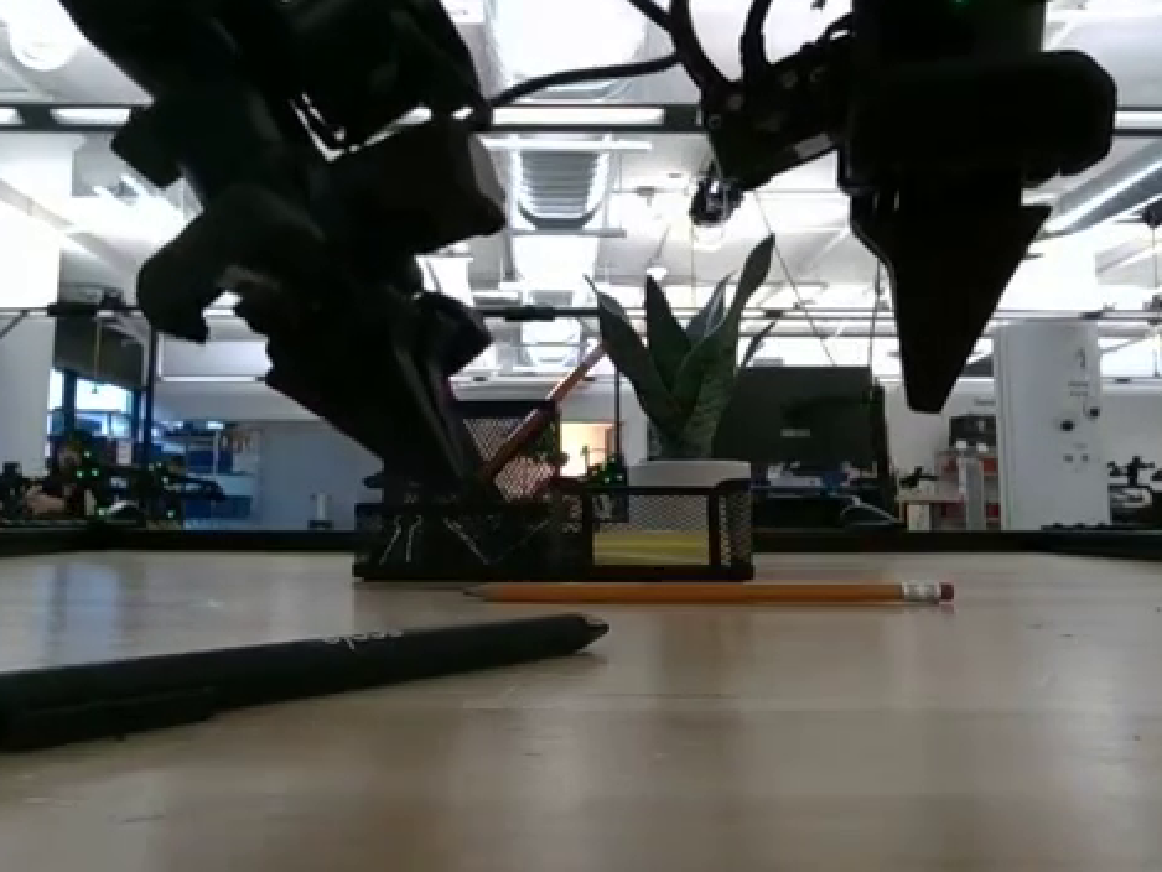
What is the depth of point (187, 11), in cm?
32.5
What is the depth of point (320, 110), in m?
0.34
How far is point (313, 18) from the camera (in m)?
0.33
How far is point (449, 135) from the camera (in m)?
0.30
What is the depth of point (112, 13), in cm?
32.6
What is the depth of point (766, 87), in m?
0.26
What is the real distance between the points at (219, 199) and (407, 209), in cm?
8.6
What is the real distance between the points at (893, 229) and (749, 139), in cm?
5.8
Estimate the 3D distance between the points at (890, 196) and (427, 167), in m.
0.17
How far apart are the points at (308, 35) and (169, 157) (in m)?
0.09
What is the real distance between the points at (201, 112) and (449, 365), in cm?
15.5
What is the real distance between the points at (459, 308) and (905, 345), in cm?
19.2
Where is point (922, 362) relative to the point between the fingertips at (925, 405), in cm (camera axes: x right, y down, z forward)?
-0.6, -1.5, -1.1
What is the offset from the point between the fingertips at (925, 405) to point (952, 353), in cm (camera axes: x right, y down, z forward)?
0.2, -1.8, -1.6
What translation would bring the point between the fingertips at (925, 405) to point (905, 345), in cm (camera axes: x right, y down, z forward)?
-1.2, -2.1, -1.1
